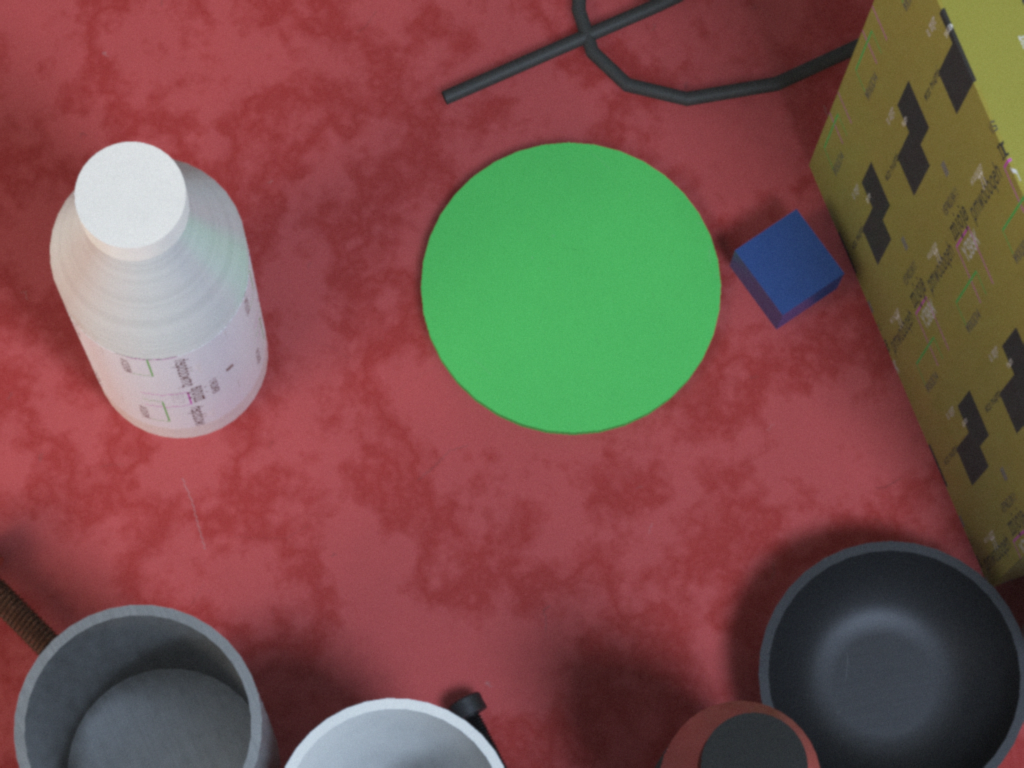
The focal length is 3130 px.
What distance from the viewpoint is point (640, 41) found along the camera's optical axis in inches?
41.38

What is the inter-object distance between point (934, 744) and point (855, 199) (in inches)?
6.89

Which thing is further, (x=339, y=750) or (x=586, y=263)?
(x=586, y=263)

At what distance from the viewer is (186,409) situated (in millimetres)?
977

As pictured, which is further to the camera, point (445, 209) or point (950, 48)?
point (445, 209)

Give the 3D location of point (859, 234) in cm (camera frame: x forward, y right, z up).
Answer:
(100.8, 11.2, 4.8)

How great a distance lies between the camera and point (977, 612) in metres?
0.991

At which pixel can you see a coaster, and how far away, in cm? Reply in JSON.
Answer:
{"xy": [570, 288], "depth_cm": 102.7}

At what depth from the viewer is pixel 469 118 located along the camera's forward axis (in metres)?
1.043

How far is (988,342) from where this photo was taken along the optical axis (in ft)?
2.960

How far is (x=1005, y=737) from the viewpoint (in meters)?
0.973

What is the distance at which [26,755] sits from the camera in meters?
0.879

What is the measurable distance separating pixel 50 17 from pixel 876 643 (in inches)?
13.52

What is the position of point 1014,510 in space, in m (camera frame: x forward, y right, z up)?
(0.943, 0.151, -0.038)

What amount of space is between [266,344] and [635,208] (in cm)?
13.0

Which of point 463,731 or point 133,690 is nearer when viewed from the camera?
point 463,731

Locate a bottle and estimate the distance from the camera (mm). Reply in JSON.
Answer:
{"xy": [161, 291], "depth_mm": 875}

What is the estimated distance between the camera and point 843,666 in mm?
1000

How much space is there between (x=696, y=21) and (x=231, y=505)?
0.226 metres
